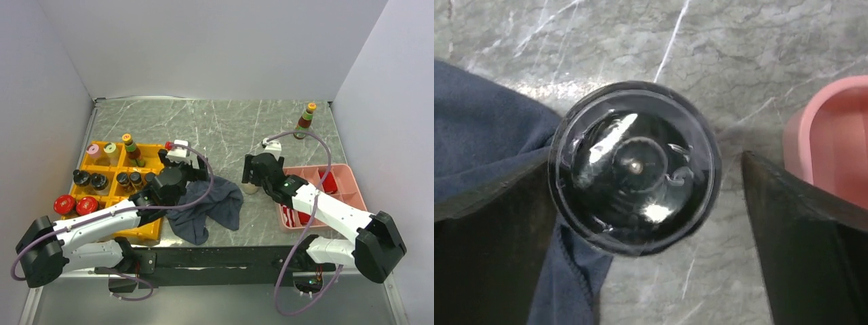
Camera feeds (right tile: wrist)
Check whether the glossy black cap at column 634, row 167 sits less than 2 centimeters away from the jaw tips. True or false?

false

